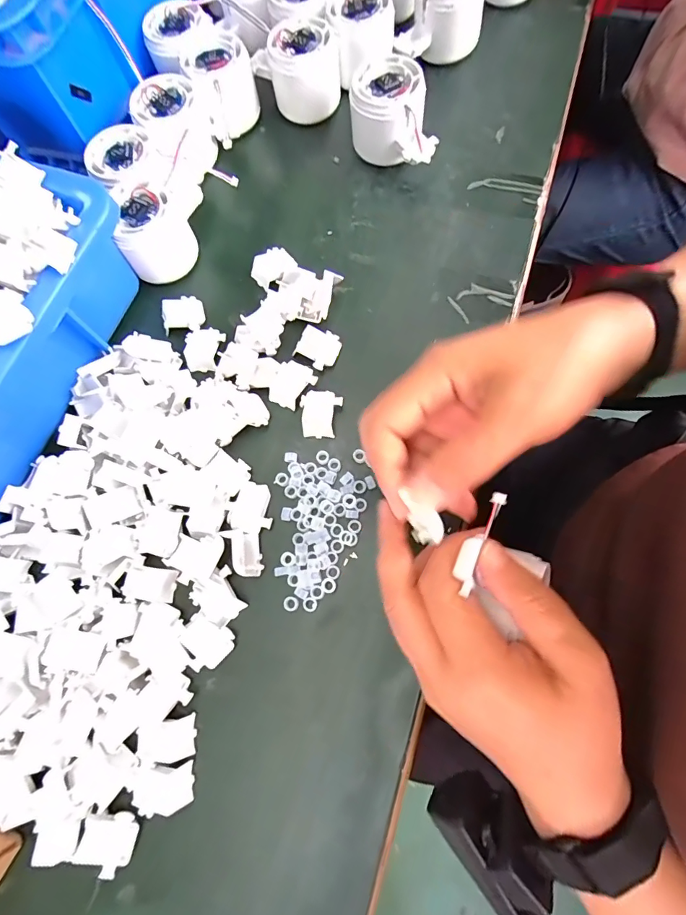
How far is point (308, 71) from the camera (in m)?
0.351
